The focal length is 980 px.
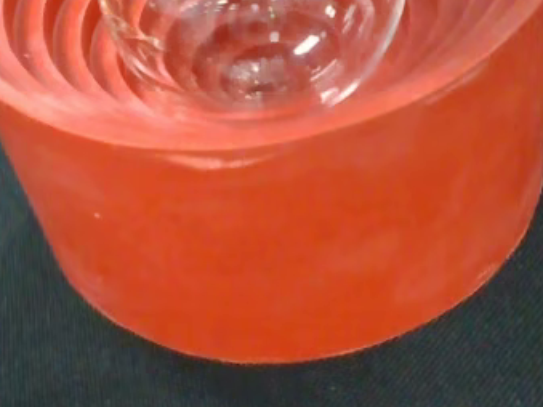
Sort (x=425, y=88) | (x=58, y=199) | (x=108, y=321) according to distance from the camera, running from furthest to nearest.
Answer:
(x=108, y=321) > (x=58, y=199) > (x=425, y=88)

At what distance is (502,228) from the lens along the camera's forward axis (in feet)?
0.51

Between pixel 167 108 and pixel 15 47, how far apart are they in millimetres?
25

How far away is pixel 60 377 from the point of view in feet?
0.52

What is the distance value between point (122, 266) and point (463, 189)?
0.05m

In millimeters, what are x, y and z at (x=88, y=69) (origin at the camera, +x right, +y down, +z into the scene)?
(-29, -21, 154)

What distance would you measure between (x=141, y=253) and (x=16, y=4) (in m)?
0.05

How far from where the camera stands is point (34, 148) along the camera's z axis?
13.4 cm

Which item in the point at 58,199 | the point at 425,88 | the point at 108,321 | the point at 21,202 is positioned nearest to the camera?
the point at 425,88

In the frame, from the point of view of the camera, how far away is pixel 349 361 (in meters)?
0.15

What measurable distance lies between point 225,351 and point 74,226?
3.1cm

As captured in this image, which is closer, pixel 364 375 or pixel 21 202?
pixel 364 375

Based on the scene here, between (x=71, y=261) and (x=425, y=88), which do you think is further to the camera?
(x=71, y=261)

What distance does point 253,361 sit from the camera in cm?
15.4

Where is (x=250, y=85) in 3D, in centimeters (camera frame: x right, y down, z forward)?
(-0.3, -1.9, 15.4)

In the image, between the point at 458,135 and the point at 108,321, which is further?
the point at 108,321

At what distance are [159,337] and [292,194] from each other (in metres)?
0.04

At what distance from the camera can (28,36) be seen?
0.15 metres

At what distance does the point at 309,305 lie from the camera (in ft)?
0.47

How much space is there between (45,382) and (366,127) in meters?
0.07

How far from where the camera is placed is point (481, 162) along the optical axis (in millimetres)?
138

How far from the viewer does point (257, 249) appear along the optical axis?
0.13 m

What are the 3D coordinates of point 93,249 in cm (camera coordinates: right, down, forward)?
(-2.7, 0.7, 14.6)
